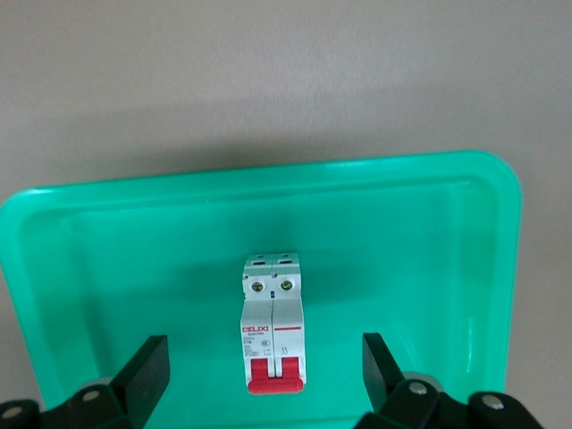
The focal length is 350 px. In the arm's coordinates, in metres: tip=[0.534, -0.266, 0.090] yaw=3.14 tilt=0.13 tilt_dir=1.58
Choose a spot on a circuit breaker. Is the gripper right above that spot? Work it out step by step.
Circuit breaker: pixel (273, 323)
Going straight down, the gripper lands at: (268, 304)
Gap right in the image ≈ 0.003 m
Gap up in the image ≈ -0.005 m
Image right, in the arm's axes = (cos(yaw), sin(yaw)) = (cos(3.14), sin(3.14)) = (-1.000, 0.002)
Image up, in the arm's axes = (-sin(yaw), cos(yaw)) = (-0.002, -1.000)
Move = gap right * image right + gap up * image up = 0.003 * (-1.000, 0.002) + (-0.005) * (-0.002, -1.000) = (-0.003, 0.005) m
Goal = tip + move = (0.534, -0.266) + (-0.003, 0.005) = (0.531, -0.261) m
Distance to move = sqrt((-0.003)^2 + 0.005^2) = 0.006 m
Lined up (within 0.02 m)? 0.006 < 0.02, so yes
